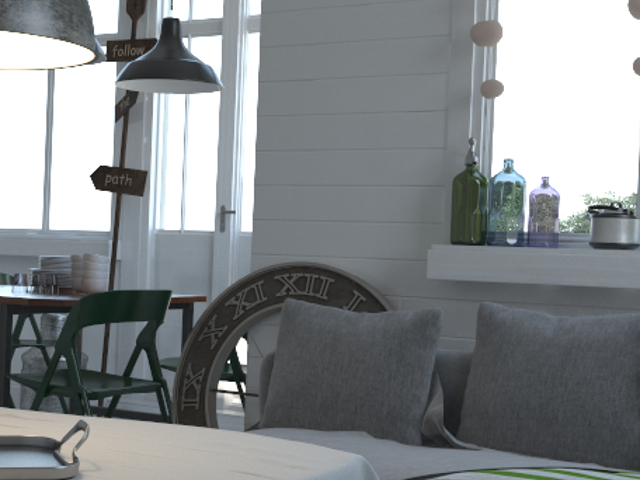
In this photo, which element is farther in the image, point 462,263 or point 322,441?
point 462,263

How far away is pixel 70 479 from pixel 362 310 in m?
2.78

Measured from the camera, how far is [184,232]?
836 cm

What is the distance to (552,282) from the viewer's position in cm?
464

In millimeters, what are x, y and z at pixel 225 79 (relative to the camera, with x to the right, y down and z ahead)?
(-623, -1053, 8175)

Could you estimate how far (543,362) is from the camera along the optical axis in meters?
4.25

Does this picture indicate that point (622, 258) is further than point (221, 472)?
Yes

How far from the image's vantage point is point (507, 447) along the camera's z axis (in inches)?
166

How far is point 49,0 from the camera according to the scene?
8.34 feet

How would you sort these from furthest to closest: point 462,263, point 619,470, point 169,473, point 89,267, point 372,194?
point 89,267, point 372,194, point 462,263, point 619,470, point 169,473

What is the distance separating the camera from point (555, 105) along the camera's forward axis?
16.1 ft

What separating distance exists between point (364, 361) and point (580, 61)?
1435mm

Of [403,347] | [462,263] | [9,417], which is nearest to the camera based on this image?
[9,417]

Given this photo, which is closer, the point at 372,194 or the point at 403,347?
the point at 403,347

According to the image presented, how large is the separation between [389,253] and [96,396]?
135 cm

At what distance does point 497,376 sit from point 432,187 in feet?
3.28

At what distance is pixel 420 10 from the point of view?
5.08 metres

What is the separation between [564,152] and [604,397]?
1.12 m

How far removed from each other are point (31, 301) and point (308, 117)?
1.46m

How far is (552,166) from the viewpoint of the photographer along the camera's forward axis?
16.0ft

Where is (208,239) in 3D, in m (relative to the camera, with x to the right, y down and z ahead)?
(-0.74, 0.00, 8.27)

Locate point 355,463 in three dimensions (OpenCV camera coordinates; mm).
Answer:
(79, 504, 2819)

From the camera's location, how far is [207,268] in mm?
8269
